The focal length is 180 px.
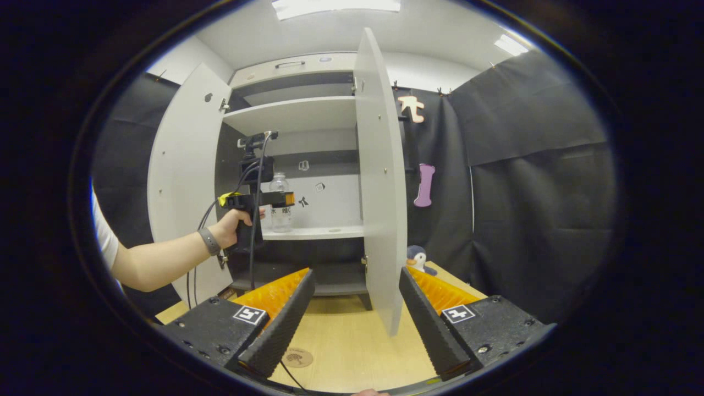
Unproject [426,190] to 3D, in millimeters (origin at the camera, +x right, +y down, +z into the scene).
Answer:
(383, -69, 861)

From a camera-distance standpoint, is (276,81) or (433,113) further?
(433,113)

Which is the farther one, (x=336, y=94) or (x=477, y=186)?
(x=477, y=186)

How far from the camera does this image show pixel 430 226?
0.873 metres

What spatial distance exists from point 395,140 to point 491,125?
0.830 m

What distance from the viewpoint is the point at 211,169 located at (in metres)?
0.332

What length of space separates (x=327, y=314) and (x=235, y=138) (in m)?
0.691

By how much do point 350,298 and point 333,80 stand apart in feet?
2.675

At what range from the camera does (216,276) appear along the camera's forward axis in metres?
0.310

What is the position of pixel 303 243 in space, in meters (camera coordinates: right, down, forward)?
(-0.182, 0.172, 0.617)

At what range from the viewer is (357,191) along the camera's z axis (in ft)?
1.948

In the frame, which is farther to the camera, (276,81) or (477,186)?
(477,186)

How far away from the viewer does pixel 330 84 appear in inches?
16.90

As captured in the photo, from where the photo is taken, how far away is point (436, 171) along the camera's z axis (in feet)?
2.815

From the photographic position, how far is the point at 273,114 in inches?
15.07

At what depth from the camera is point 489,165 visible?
0.663 meters

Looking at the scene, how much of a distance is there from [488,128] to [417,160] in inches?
17.63

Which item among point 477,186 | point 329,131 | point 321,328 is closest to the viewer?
point 321,328

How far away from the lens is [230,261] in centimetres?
39.5

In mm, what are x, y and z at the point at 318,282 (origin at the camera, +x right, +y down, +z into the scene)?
(-99, 262, 449)

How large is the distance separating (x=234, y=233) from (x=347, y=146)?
0.473m

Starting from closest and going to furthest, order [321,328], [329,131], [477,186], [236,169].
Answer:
[321,328], [236,169], [329,131], [477,186]

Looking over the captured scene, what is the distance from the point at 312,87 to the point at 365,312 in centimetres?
82.1
